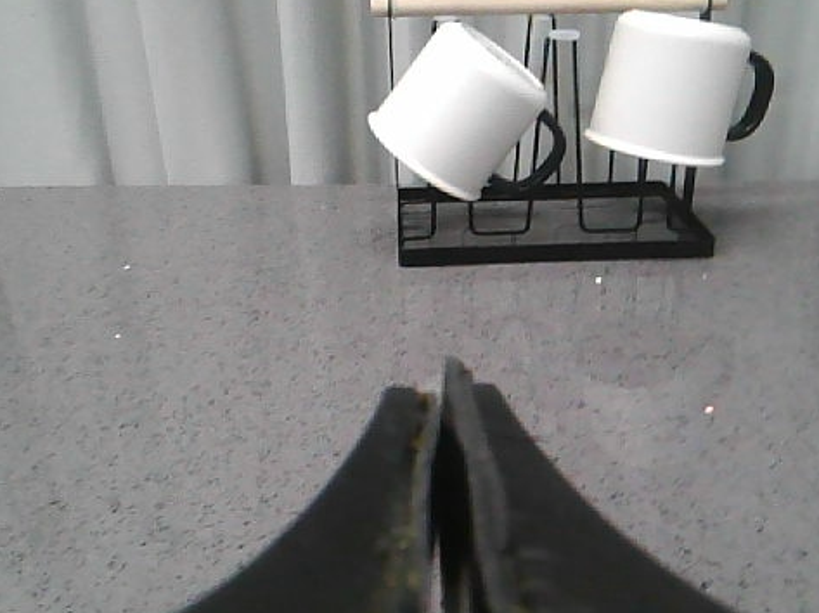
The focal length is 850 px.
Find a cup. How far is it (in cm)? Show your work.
Position in the image: (672, 75)
Edge pixels: (666, 159), (705, 21)
Size in the image = sqrt((705 - 666)**2 + (159 - 21)**2) = 143 px
True size ~ 8.6 cm
Distance = focal length * true size / size in the image = 850 * 8.6 / 143 = 51.1 cm
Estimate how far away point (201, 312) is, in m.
0.55
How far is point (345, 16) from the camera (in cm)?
73.3
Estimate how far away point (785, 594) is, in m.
0.33
